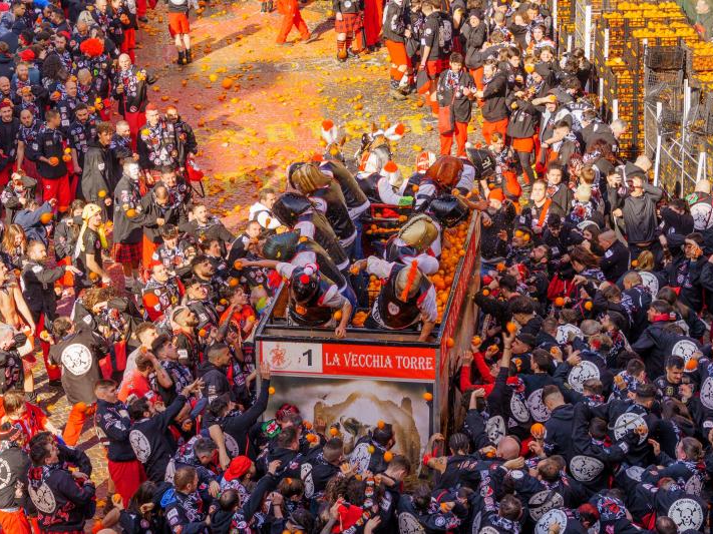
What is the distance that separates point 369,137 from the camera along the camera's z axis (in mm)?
15438

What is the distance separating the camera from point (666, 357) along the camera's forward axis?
11262mm

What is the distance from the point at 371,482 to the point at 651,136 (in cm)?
1023

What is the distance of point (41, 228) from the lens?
47.8ft

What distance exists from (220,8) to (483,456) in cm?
1892

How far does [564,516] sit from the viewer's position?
28.1 feet

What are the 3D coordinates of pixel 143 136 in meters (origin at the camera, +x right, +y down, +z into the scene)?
(-3.04, -1.86, 16.36)

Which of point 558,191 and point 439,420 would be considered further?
point 558,191

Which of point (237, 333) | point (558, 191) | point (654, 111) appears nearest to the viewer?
point (237, 333)

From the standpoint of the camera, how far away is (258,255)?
514 inches

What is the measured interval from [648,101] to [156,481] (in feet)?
34.4

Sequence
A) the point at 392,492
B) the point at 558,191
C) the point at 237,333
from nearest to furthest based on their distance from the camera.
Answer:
the point at 392,492
the point at 237,333
the point at 558,191

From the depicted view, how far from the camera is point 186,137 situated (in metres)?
16.5

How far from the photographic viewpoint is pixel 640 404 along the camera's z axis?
32.2 feet

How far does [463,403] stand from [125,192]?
6.09 meters

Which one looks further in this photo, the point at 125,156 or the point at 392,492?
the point at 125,156

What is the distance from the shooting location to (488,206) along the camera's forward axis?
1384cm

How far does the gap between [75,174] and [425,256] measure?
25.9 ft

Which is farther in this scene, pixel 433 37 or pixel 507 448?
pixel 433 37

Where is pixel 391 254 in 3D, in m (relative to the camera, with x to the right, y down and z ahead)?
(0.33, -0.11, 10.87)

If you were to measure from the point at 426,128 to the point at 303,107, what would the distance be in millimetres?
2570

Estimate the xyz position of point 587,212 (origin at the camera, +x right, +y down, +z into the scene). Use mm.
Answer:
(2808, -659, 13949)

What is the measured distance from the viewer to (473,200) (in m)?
13.1
